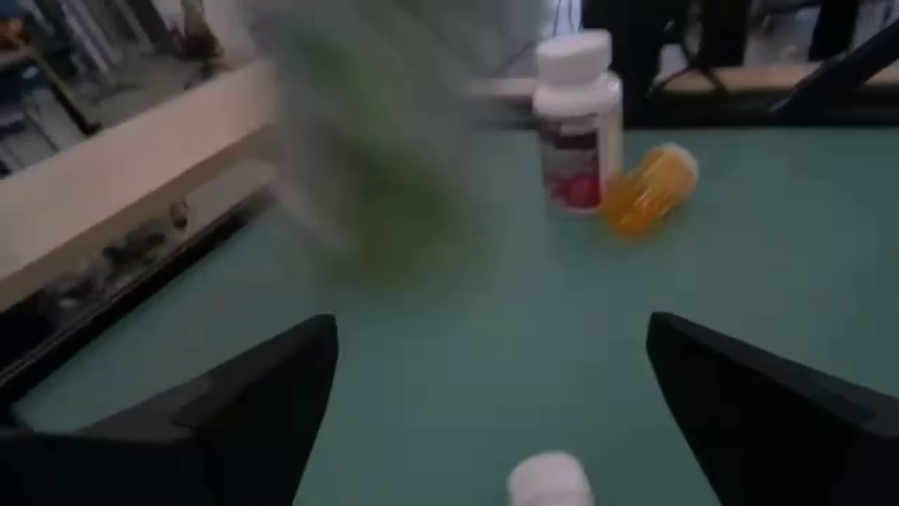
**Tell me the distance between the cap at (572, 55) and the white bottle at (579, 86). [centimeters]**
about 2.3 cm

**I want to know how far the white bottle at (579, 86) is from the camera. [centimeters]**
about 32.1 cm

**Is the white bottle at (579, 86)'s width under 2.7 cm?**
no

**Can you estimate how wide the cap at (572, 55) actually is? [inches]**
about 2.0 in

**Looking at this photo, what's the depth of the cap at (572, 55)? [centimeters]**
about 30.7 cm

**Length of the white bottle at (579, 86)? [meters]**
about 0.133 m

